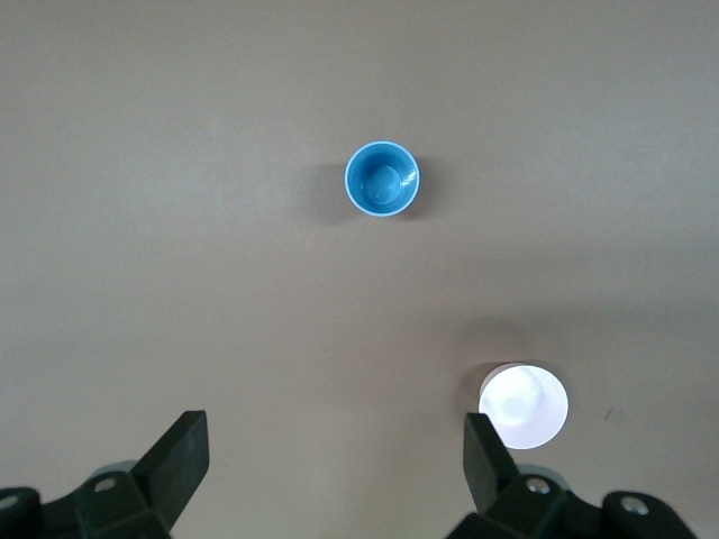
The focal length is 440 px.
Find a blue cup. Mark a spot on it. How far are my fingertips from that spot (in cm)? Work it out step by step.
Where the fingertips would meet: pixel (335, 438), depth: about 16.4 cm
Blue cup: pixel (383, 171), depth: about 55.9 cm
Ahead = object depth - fingertip depth = 55.9 - 16.4 = 39.5 cm
Right of the fingertips: about 3.7 cm
Down from the fingertips: about -19.5 cm
Distance = sqrt(ahead^2 + right^2 + down^2) = sqrt(39.5^2 + 3.7^2 + (-19.5)^2) = 44.2 cm
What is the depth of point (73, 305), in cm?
62.1
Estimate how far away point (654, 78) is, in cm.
55.6
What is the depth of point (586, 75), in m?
0.558
